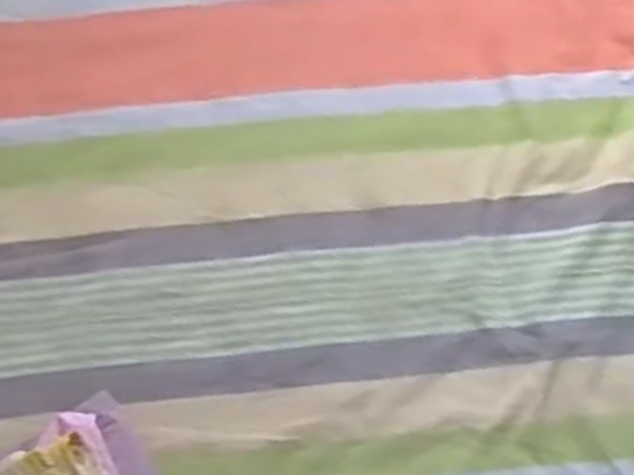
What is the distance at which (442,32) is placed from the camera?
1142mm

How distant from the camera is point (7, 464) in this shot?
1.01 m

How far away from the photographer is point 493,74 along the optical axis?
1142 mm

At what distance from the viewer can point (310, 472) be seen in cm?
101.4

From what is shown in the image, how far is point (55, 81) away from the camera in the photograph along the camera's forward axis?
1187 millimetres

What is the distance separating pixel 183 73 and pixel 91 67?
0.09m

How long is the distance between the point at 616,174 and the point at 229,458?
496mm

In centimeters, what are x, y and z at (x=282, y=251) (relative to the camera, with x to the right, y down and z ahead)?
(-3.2, 1.6, 109.3)

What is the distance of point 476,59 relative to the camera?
44.96 inches

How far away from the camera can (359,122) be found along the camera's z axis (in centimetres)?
111.0

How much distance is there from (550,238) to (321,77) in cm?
32.7

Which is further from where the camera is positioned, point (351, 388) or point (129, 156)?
point (129, 156)

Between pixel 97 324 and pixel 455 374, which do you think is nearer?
pixel 455 374

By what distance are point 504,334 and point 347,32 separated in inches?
15.42

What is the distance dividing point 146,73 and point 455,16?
1.125ft

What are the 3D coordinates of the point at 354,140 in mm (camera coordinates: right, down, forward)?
(44, -104, 1108)

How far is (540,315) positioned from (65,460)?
47.2 cm

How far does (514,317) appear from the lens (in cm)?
101.1

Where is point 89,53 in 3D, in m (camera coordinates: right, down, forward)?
(-0.233, -0.195, 1.180)

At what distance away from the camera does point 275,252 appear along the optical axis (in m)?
1.10
